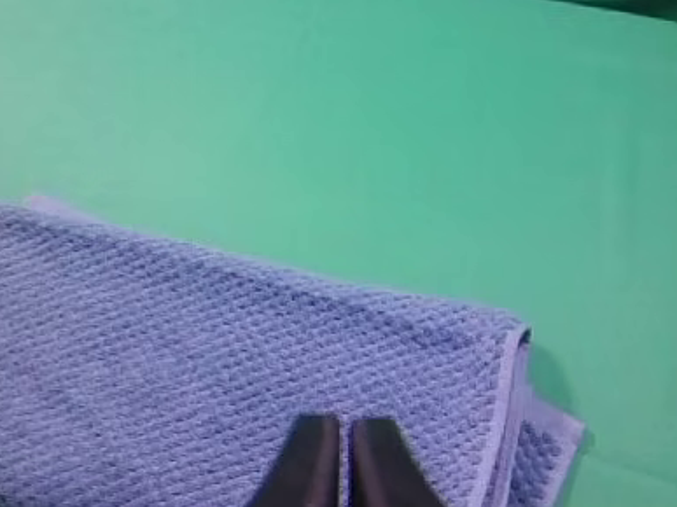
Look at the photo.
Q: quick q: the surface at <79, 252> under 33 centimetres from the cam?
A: no
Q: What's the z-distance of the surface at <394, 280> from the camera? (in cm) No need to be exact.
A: 55 centimetres
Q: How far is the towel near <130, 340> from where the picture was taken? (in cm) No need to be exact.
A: 52 centimetres
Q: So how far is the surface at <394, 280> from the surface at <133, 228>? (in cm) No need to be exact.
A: 18 centimetres
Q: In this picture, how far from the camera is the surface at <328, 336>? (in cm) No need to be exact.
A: 50 centimetres
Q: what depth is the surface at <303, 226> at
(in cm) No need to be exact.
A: 58 centimetres
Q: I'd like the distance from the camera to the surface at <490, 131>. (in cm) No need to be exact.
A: 61 centimetres
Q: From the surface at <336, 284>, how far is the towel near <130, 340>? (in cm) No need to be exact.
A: 13 centimetres
